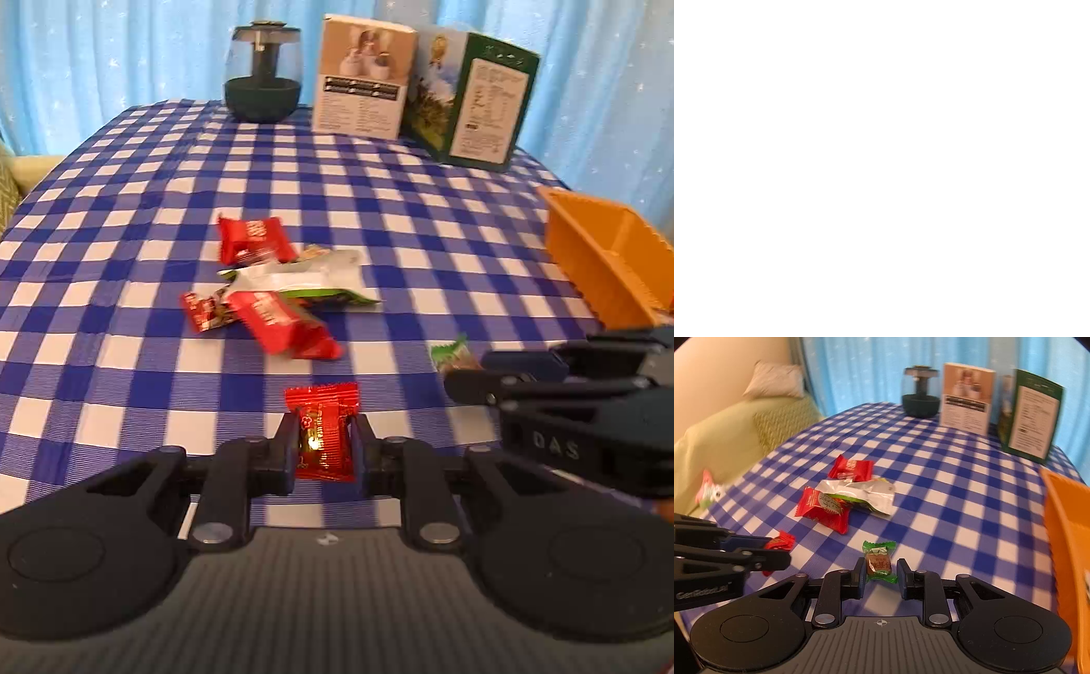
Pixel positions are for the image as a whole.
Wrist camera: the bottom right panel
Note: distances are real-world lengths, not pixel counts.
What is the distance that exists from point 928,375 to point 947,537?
1.573ft

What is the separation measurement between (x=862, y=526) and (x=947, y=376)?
43.2cm

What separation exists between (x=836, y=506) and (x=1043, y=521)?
295 millimetres

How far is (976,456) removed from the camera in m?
0.340

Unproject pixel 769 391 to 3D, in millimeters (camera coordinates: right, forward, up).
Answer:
(-731, 918, 819)

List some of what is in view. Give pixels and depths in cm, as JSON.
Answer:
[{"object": "green-wrapped candy", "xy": [879, 561], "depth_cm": 13.8}, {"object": "wrapped snack", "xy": [779, 542], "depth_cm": 15.6}, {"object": "silver-green pouch", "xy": [855, 495], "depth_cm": 24.4}]

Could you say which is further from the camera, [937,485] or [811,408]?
[811,408]

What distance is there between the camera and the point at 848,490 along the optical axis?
0.820 feet

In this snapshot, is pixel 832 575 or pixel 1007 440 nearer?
pixel 832 575

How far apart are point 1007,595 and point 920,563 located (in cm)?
13.3

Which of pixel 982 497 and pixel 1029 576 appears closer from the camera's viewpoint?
pixel 1029 576

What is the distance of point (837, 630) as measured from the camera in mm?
52

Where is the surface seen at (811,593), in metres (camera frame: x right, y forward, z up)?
(-0.033, 0.084, -0.037)

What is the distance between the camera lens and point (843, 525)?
22.8cm

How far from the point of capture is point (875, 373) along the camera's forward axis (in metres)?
0.808

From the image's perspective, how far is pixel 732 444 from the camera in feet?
2.886

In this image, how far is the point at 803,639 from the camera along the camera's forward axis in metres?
0.046

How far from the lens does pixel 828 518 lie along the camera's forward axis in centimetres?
22.4
